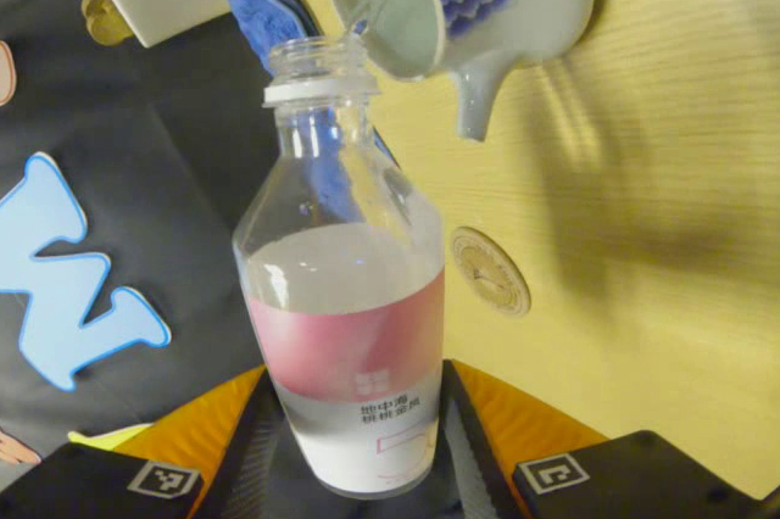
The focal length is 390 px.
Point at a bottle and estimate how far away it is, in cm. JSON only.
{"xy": [339, 236], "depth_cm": 9.6}
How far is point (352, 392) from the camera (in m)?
0.10
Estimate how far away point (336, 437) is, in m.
0.11
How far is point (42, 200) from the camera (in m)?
0.47
